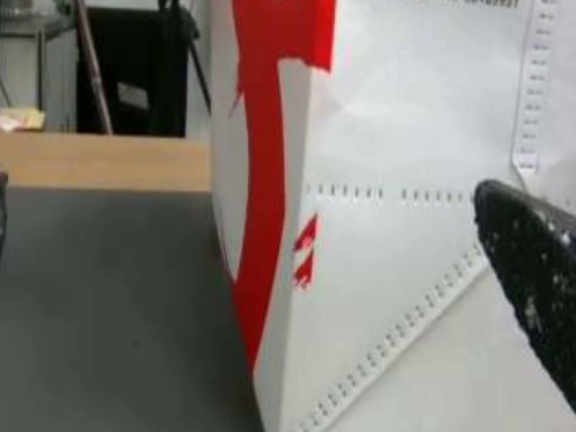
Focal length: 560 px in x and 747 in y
distance camera the spot at <560, 108>
(in inches) Number only. -> 8.8
Give the depth of the spot at <269, 205> relative to the camera. (in inches) Number only. -> 9.7
I'm wondering how far the spot at <247, 52> is from the spot at <269, 205>. (in inches) Number only. -> 2.5
I'd like the distance from the camera to the spot at <235, 352>. (in inches) Number only. -> 13.0
Let me know the depth of the spot at <569, 250>. (in inches) Number only. -> 4.1
